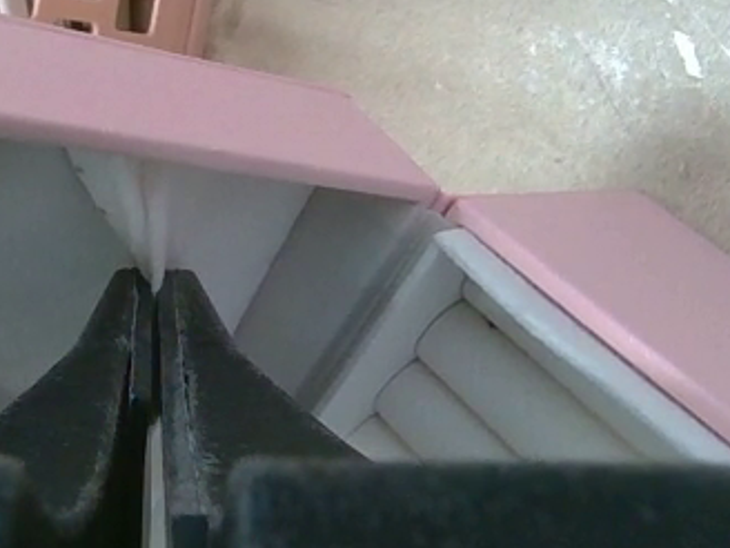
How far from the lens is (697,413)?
0.14 m

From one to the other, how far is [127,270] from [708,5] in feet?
0.43

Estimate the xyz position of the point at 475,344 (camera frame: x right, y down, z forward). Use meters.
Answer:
(0.018, 0.012, 0.174)

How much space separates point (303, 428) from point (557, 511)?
54mm

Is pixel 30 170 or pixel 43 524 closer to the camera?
pixel 43 524

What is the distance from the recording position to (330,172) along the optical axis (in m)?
0.14

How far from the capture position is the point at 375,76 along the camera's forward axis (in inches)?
9.72

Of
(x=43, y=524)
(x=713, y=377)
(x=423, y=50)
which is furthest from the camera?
(x=423, y=50)

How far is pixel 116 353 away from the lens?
0.10 metres

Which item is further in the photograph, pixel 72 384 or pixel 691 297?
pixel 691 297

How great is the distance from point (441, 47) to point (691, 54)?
0.06 m

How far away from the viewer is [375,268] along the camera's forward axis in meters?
0.16

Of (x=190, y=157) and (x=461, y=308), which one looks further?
(x=461, y=308)

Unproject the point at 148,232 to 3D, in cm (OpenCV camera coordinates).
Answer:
(-3.2, -0.6, 13.9)

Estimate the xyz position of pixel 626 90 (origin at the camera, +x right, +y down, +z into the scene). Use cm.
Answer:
(5.3, -3.9, 21.4)

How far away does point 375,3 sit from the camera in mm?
245

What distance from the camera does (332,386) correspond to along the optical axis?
0.555ft

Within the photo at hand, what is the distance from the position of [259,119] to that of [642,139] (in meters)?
0.10

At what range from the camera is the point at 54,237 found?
0.452ft

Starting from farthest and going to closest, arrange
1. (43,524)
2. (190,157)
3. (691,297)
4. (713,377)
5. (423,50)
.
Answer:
(423,50)
(691,297)
(713,377)
(190,157)
(43,524)

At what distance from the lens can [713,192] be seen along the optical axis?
20.7 cm

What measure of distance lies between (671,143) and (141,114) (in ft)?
0.42

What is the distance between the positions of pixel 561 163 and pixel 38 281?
125 millimetres
